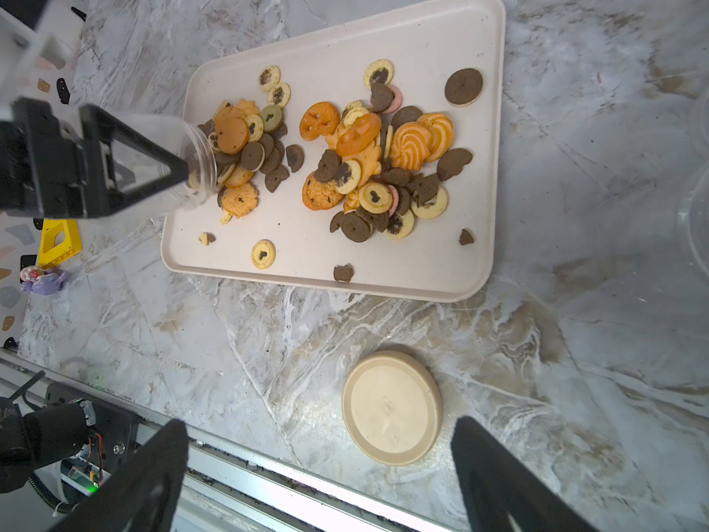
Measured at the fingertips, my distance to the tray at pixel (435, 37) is 340 mm.
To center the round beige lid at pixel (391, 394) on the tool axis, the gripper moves 57 mm right and 114 mm down.
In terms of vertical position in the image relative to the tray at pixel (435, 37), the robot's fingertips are further down.
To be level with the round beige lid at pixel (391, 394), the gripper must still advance 115 mm.
